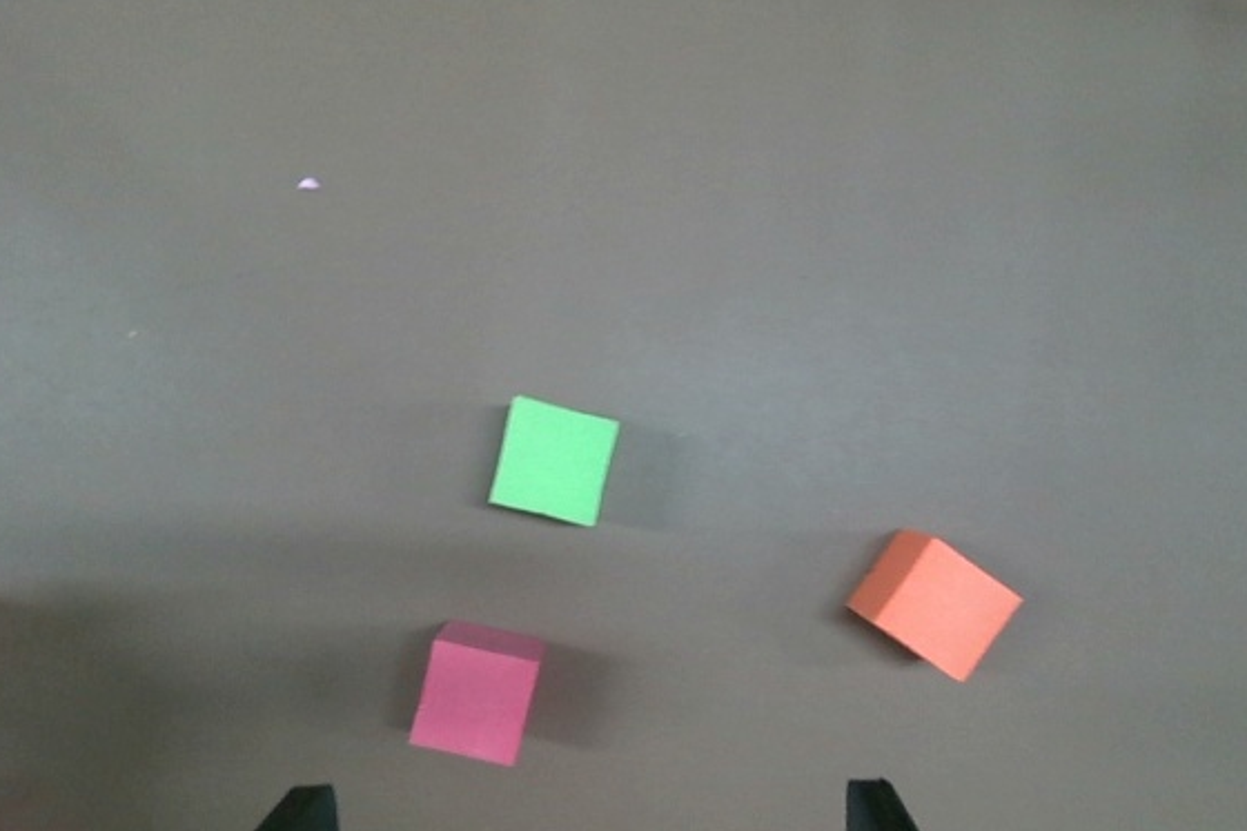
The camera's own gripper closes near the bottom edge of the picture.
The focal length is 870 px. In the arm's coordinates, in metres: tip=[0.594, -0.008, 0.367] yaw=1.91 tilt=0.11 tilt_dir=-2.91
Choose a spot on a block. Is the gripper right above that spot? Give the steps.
Block: at (925, 595)
Going straight down, the gripper lands at: (621, 571)
Gap right in the picture ≈ 0.169 m
Gap up in the picture ≈ -0.010 m
Picture right, in the arm's axes = (cos(yaw), sin(yaw)) = (cos(1.91), sin(1.91)) = (-0.333, 0.943)
Picture up, in the arm's axes = (-sin(yaw), cos(yaw)) = (-0.943, -0.333)
Move = gap right · picture right + gap up · picture up = 0.169 · (-0.333, 0.943) + (-0.010) · (-0.943, -0.333) = (-0.047, 0.163) m
Target = tip + move = (0.594, -0.008) + (-0.047, 0.163) = (0.547, 0.155) m
Distance to move = √((-0.047)² + 0.163²) = 0.170 m
Lined up (within 0.02 m)? 0.170 ≥ 0.02, so no
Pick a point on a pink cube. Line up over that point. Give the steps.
Pink cube: at (475, 702)
Going straight down, the gripper lands at: (621, 571)
Gap right in the picture ≈ -0.079 m
Gap up in the picture ≈ -0.064 m
Picture right, in the arm's axes = (cos(yaw), sin(yaw)) = (cos(1.91), sin(1.91)) = (-0.333, 0.943)
Picture up, in the arm's axes = (-sin(yaw), cos(yaw)) = (-0.943, -0.333)
Move = gap right · picture right + gap up · picture up = -0.079 · (-0.333, 0.943) + (-0.064) · (-0.943, -0.333) = (0.087, -0.053) m
Target = tip + move = (0.594, -0.008) + (0.087, -0.053) = (0.681, -0.061) m
Distance to move = √(0.087² + (-0.053)²) = 0.102 m
Lined up before the move (within 0.02 m)? 0.102 ≥ 0.02, so no
